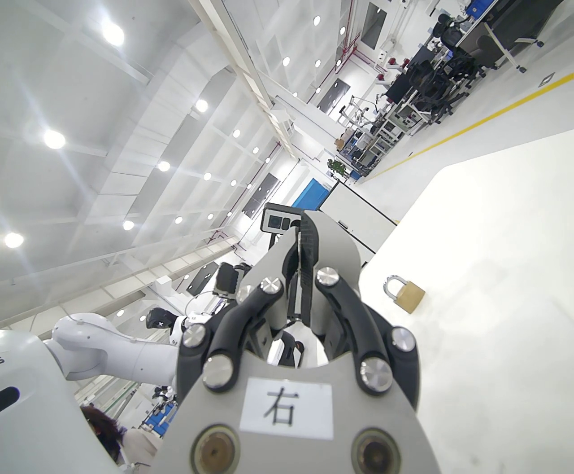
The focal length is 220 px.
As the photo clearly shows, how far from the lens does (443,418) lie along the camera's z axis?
0.188 metres

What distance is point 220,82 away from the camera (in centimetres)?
393.0

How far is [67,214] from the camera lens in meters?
3.155

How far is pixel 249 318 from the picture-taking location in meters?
0.071

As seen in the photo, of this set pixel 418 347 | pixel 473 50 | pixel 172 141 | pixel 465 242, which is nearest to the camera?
pixel 418 347

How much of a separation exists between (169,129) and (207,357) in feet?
14.318

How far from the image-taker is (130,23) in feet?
7.668

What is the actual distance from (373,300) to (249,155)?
6.038 metres

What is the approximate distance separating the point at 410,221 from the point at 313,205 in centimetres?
179.2

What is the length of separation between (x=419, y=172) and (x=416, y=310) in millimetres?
3299

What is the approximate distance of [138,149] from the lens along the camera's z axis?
3.381 meters

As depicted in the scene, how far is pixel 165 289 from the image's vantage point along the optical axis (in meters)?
5.149

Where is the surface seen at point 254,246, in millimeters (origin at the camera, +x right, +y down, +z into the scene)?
(-920, 638, 6309)

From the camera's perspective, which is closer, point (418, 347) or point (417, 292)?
point (418, 347)

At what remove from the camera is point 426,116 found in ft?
13.018

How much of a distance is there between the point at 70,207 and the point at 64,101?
1.627m

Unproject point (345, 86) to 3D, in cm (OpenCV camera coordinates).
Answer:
(170.0, -390.7, 596.3)

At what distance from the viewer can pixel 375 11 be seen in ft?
16.686

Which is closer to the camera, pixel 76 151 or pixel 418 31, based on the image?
pixel 76 151

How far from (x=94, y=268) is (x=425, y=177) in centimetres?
598.4

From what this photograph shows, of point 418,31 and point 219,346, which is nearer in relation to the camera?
point 219,346

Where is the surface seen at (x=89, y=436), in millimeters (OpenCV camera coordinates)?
(-321, 348, 295)

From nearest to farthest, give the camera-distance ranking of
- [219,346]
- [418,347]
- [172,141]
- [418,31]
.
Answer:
[219,346] → [418,347] → [172,141] → [418,31]
